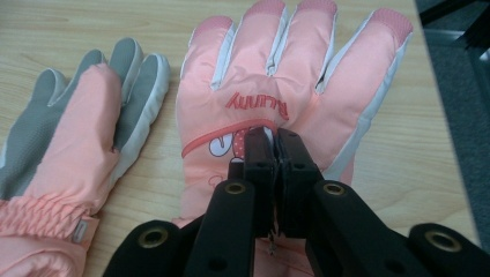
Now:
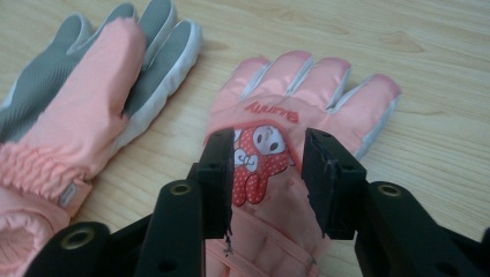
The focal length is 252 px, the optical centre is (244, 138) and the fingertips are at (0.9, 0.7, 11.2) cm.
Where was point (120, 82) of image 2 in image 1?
[106, 120]
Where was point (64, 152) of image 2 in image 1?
[68, 194]
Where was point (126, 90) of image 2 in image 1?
[112, 126]
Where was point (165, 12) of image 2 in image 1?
[131, 50]
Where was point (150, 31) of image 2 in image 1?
[121, 70]
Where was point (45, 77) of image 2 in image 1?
[34, 132]
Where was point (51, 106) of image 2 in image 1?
[47, 156]
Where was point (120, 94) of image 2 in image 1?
[108, 130]
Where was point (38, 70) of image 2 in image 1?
[25, 127]
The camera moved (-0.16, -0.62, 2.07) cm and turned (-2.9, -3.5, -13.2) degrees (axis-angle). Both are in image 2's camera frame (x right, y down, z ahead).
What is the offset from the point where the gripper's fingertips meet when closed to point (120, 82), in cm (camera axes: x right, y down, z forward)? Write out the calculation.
In image 1: (106, 120)
Lens distortion: small
Corrected for the turn = (106, 120) rotated by (2.9, 3.5, 13.2) degrees = (133, 79)
Shift in x = 133 - 120 = 13 px
Pixels from centre = 133 - 244 = -111 px
Depth = (focal length * move right - pixels from centre * move ahead) / shift = (252 * (-0.16) - (-111) * 2.07) / 13 = (-40.32 - (-229.77)) / 13 = 189.45 / 13 = 14.6 cm
Right of the camera = (x - centre x) * depth / focal length = (120 - 244) * 14.6 / 252 = -7.2 cm
Down from the camera = (y - centre y) * depth / focal length = (82 - 138) * 14.6 / 252 = -3.2 cm
From the fingertips = (right, down, depth) - fingertips = (-7.2, -3.2, 14.6) - (0.9, 0.7, 11.2) = (-8.1, -3.9, 3.4) cm
Between the fingers? no
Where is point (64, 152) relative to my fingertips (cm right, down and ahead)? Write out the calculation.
In image 1: (68, 194)
Lens distortion: small
Corrected for the turn = (68, 194) rotated by (2.9, 3.5, 13.2) degrees = (85, 141)
Shift in x = 85 - 64 = 21 px
Pixels from centre = 85 - 244 = -159 px
Depth = (focal length * move right - pixels from centre * move ahead) / shift = (252 * (-0.16) - (-159) * 2.07) / 21 = (-40.32 - (-329.13)) / 21 = 288.81 / 21 = 13.8 cm
Right of the camera = (x - centre x) * depth / focal length = (64 - 244) * 13.8 / 252 = -9.9 cm
Down from the camera = (y - centre y) * depth / focal length = (152 - 138) * 13.8 / 252 = 0.8 cm
From the fingertips = (right, down, depth) - fingertips = (-9.9, 0.8, 13.8) - (0.9, 0.7, 11.2) = (-10.8, 0.1, 2.6) cm
Between the fingers? no
